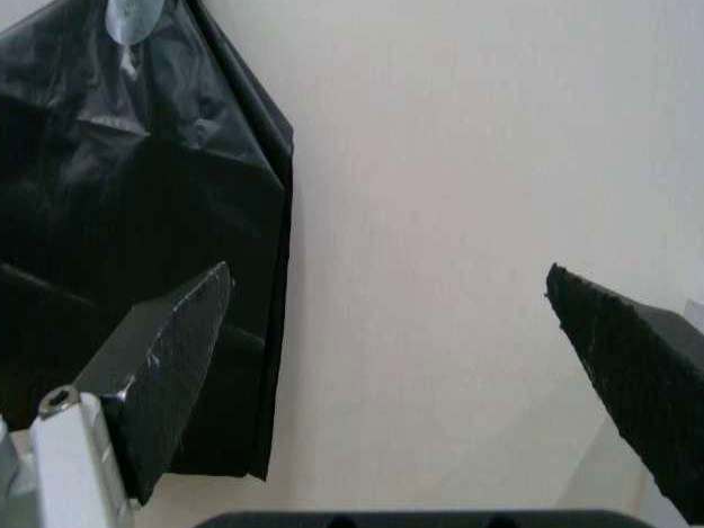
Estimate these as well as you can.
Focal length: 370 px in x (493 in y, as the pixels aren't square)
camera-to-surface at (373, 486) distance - 12.8in.
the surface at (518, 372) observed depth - 12.4in.
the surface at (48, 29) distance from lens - 12.2in.
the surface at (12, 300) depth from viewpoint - 12.2in.
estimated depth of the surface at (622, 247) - 12.0in.
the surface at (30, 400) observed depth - 12.6in.
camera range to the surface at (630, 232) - 12.0in.
